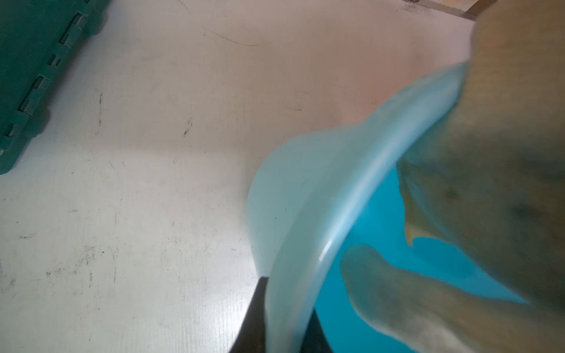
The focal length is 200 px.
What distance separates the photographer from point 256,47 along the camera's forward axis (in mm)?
291

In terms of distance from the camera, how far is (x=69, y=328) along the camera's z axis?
0.665 feet

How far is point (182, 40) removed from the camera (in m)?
0.26

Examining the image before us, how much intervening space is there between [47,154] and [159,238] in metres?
0.14

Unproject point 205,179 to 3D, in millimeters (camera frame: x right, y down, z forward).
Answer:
(-97, 4, 254)

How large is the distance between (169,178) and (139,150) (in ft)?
0.15

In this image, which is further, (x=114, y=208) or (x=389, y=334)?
(x=114, y=208)

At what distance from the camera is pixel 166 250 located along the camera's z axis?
23.4 centimetres

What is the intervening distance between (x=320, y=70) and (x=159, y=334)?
1.303 ft

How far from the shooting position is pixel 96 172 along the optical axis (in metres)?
0.22

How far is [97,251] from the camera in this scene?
21.5cm

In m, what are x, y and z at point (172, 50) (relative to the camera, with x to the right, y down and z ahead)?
(-0.142, -0.153, 0.257)

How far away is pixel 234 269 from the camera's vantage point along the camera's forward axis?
0.25m

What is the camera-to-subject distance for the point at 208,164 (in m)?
0.26

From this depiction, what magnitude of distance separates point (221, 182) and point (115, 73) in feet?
0.57

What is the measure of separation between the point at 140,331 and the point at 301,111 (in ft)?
1.07

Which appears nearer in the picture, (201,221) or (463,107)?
(463,107)

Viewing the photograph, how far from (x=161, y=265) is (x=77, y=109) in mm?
191

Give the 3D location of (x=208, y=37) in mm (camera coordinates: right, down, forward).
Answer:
(-100, -179, 272)

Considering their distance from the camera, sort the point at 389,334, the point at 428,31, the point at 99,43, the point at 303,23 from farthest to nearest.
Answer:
1. the point at 428,31
2. the point at 303,23
3. the point at 99,43
4. the point at 389,334

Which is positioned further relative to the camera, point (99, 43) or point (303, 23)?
point (303, 23)

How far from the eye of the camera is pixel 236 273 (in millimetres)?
254

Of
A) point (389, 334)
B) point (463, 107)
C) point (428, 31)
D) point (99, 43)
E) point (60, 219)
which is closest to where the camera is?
point (463, 107)
